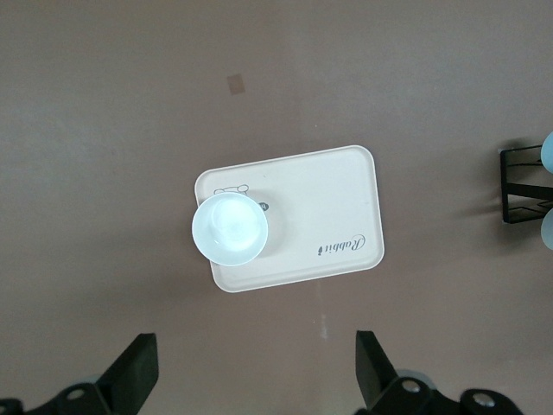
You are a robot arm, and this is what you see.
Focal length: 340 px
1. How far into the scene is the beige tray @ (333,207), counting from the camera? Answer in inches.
22.9
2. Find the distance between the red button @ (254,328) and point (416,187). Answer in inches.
no red button in this image
